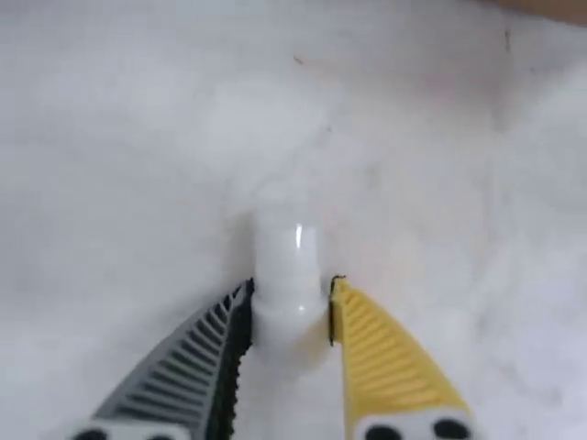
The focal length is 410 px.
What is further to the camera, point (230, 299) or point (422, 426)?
point (230, 299)

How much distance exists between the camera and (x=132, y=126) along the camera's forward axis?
13.7 cm

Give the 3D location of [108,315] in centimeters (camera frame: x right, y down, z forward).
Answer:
(-6.6, 3.4, 14.7)

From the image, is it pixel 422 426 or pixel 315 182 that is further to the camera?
pixel 315 182

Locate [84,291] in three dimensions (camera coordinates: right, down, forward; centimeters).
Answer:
(-7.3, 2.4, 14.5)

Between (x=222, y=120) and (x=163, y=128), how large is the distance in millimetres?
20

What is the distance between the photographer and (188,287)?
5.84 inches

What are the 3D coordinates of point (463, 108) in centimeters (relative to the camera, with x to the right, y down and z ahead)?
(5.8, -3.9, 14.3)

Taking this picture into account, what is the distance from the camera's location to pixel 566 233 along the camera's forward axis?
156mm

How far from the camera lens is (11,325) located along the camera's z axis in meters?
0.145

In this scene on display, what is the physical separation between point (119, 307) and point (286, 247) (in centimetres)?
7.0

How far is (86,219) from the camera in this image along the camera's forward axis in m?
0.141

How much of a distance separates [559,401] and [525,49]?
139 millimetres

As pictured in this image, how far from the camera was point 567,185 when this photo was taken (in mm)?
152

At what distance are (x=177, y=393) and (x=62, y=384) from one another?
0.091m

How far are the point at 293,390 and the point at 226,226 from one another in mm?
64

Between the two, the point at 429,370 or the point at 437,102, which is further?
the point at 437,102

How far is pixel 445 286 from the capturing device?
0.514 ft

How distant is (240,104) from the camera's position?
0.452ft

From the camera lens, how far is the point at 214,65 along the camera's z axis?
0.443 ft

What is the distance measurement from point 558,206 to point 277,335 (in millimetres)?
115
